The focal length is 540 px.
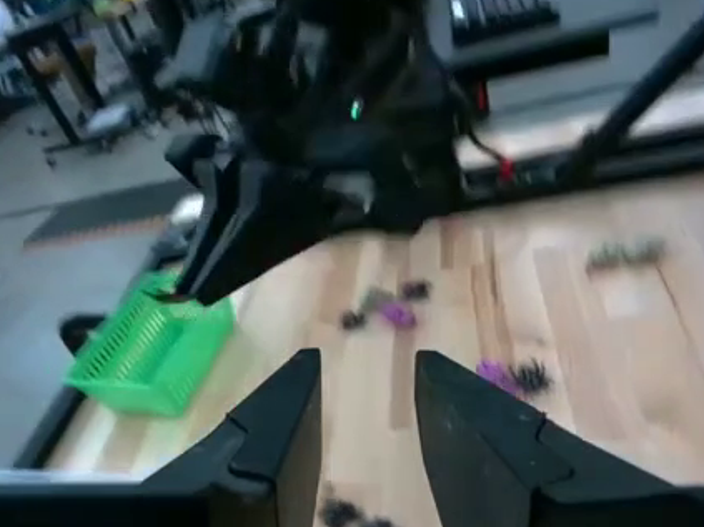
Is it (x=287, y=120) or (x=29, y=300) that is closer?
(x=287, y=120)

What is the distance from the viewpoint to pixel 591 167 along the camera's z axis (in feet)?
1.853

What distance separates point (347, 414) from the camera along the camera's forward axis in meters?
0.427

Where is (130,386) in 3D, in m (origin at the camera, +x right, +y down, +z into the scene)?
(-0.185, 0.103, 0.437)

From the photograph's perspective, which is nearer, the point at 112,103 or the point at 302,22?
the point at 302,22

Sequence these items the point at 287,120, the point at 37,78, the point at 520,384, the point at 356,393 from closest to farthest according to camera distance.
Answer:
the point at 287,120 → the point at 520,384 → the point at 356,393 → the point at 37,78

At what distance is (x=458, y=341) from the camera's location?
0.459 meters

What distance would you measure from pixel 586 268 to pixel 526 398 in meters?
0.153

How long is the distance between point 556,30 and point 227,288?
0.723m

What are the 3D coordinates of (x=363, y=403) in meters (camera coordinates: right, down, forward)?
(0.009, 0.112, 0.432)

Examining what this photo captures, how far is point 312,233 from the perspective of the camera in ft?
0.959

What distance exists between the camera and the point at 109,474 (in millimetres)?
441

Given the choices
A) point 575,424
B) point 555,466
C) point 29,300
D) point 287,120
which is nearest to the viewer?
point 555,466

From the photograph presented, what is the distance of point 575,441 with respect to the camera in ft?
0.228

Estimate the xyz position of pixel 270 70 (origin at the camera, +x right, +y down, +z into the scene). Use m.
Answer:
(-0.039, -0.091, 0.255)

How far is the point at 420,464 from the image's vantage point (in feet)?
1.234

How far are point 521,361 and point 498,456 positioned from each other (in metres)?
0.380

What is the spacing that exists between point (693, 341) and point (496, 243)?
0.197 meters

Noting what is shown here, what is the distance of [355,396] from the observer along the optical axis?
441 millimetres

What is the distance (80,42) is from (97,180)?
1.441 m

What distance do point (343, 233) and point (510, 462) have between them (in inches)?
22.89

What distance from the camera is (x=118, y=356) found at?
1.724 ft

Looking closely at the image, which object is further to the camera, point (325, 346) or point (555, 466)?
point (325, 346)
